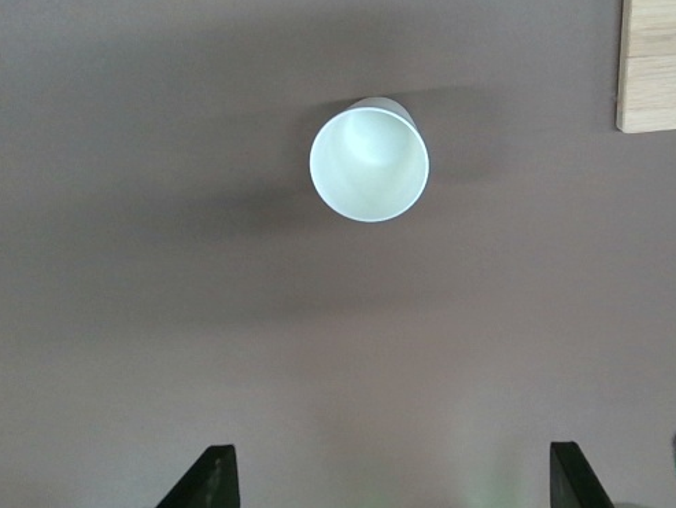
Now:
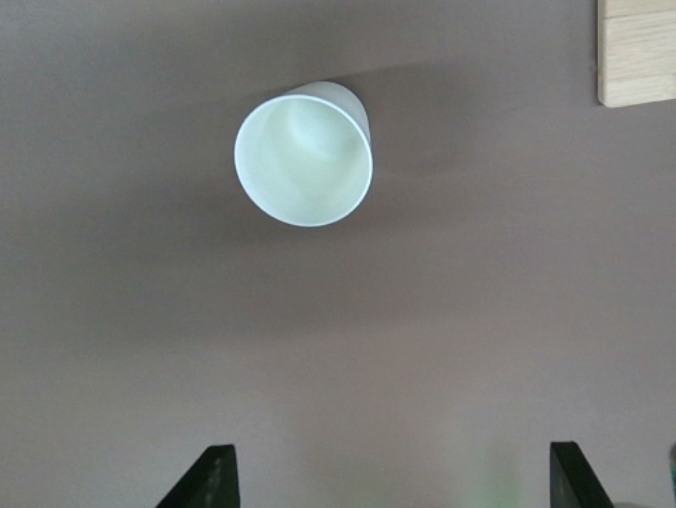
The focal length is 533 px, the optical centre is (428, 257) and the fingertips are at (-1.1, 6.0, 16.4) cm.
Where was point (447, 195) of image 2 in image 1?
[478, 202]
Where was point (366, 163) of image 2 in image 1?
[421, 170]
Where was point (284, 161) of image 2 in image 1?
[342, 165]
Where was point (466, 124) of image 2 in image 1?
[500, 140]
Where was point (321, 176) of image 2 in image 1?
[373, 180]
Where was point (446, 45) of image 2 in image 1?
[488, 72]
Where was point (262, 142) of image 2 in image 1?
[327, 148]
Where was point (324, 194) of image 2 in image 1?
[377, 195]
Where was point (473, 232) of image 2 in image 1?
[498, 236]
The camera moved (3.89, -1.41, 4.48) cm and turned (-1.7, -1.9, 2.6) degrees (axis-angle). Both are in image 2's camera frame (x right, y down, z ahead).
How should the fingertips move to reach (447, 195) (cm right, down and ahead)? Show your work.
Match in image 1: (478, 202)
Lens distortion: small
With the camera's turn undone = (478, 202) rotated by (1.7, 1.9, -2.6) degrees = (493, 183)
Disparity in x = 493 - 447 = 46 px
Pixels from centre = 493 - 428 = 65 px
Depth = (focal length × move right - pixels from centre × move ahead) / disparity = (533 × 3.89 - 65 × 4.48) / 46 = (2073.37 - 291.2) / 46 = 1782.17 / 46 = 38.7 cm
Right of the camera = (x - centre x) × depth / focal length = (447 - 428) × 38.7 / 533 = 1.4 cm
Down from the camera = (y - centre y) × depth / focal length = (195 - 257) × 38.7 / 533 = -4.5 cm
From the fingertips = (right, down, depth) - fingertips = (1.4, -4.5, 38.7) - (-1.1, 6.0, 16.4) = (2.5, -10.5, 22.3) cm
Is that point where the fingertips would close? no
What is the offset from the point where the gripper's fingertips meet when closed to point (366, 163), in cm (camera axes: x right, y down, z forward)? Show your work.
Match in image 1: (421, 170)
Lens distortion: small
With the camera's turn undone = (421, 170) rotated by (1.7, 1.9, -2.6) degrees = (434, 154)
Disparity in x = 434 - 366 = 68 px
Pixels from centre = 434 - 428 = 6 px
Depth = (focal length × move right - pixels from centre × move ahead) / disparity = (533 × 3.89 - 6 × 4.48) / 68 = (2073.37 - 26.88) / 68 = 2046.49 / 68 = 30.1 cm
Right of the camera = (x - centre x) × depth / focal length = (366 - 428) × 30.1 / 533 = -3.5 cm
Down from the camera = (y - centre y) × depth / focal length = (163 - 257) × 30.1 / 533 = -5.3 cm
From the fingertips = (right, down, depth) - fingertips = (-3.5, -5.3, 30.1) - (-1.1, 6.0, 16.4) = (-2.4, -11.3, 13.7) cm
Is that point where the fingertips would close? no
